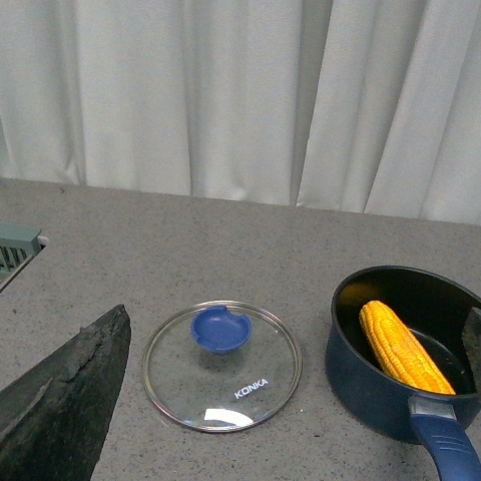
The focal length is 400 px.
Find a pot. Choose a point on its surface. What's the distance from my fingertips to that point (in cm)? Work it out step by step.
Where the fingertips would meet: pixel (298, 319), depth ≈ 10.2 cm
Pot: pixel (434, 306), depth ≈ 45.4 cm
Ahead = object depth - fingertip depth = 45.4 - 10.2 = 35.2 cm
Right of the fingertips ≈ 19.1 cm
Down from the fingertips ≈ 4.9 cm
Distance = √(ahead² + right² + down²) = √(35.2² + 19.1² + 4.9²) = 40.3 cm
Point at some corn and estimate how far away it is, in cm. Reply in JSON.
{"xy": [403, 358], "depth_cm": 37.9}
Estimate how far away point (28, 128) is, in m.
0.714
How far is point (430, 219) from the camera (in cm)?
73.8
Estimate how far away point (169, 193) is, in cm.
75.7
